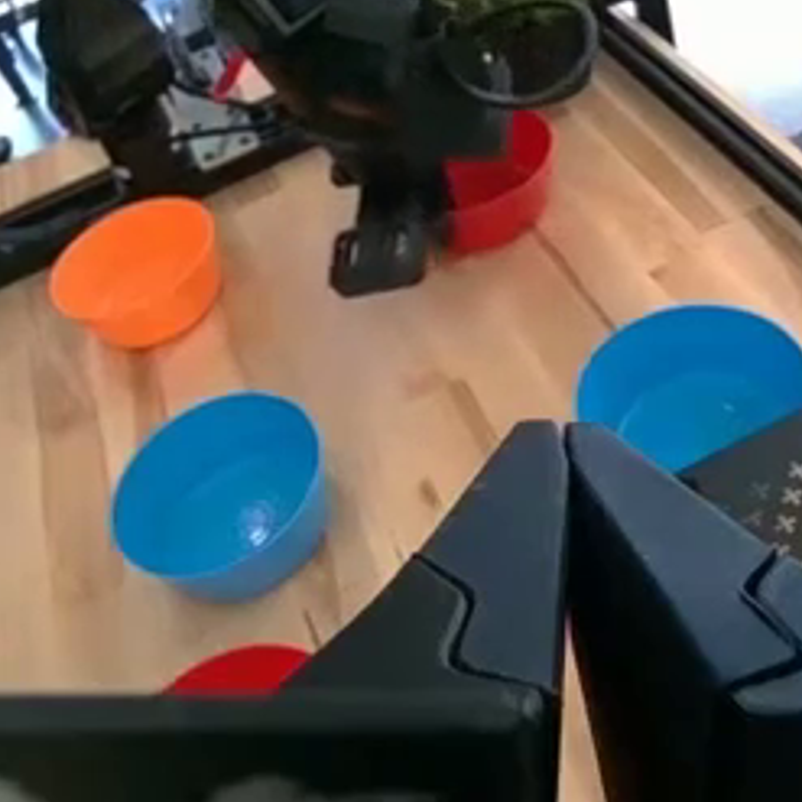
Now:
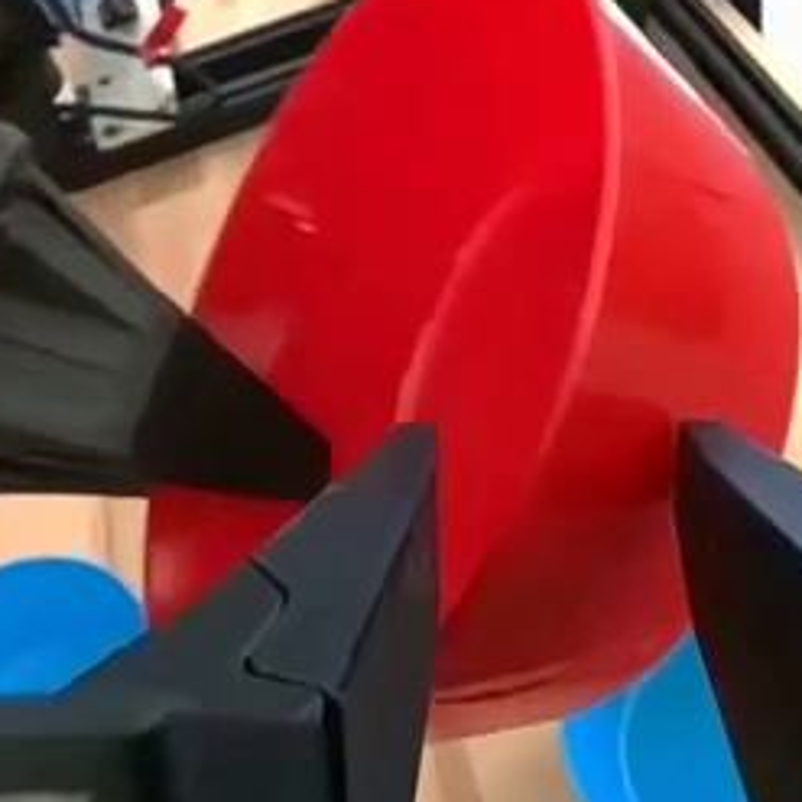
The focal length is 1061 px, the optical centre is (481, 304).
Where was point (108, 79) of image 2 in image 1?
[200, 122]
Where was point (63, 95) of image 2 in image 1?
[173, 132]
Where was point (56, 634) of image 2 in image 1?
[236, 452]
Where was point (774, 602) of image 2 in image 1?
on the gripper
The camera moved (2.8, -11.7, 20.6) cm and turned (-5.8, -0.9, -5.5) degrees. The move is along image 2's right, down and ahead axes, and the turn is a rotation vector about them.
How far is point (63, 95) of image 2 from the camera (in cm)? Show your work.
Match in image 1: (173, 132)
Lens distortion: small
With the camera's turn undone = (173, 132) rotated by (5.8, 0.9, 5.5) degrees = (207, -8)
Disparity in x = 207 − 63 = 144 px
Pixels from centre = 207 − 481 = -274 px
Depth = (focal length × move right − pixels from centre × move ahead) ÷ disparity = (1061 × 2.8 − (-274) × 20.6) ÷ 144 = (2970.8 − (-5644.4)) ÷ 144 = 8615.2 ÷ 144 = 59.8 cm
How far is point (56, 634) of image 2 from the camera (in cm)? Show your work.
Match in image 1: (236, 452)
Lens distortion: small
With the camera's turn undone = (236, 452) rotated by (5.8, 0.9, 5.5) degrees = (248, 320)
Disparity in y = 320 − 634 = -314 px
Pixels from centre = 320 − 304 = 16 px
Depth = (focal length × move down − pixels from centre × move ahead) ÷ disparity = (1061 × (-11.7) − 16 × 20.6) ÷ (-314) = (-12413.7 − 329.6) ÷ (-314) = -12743.3 ÷ (-314) = 40.6 cm
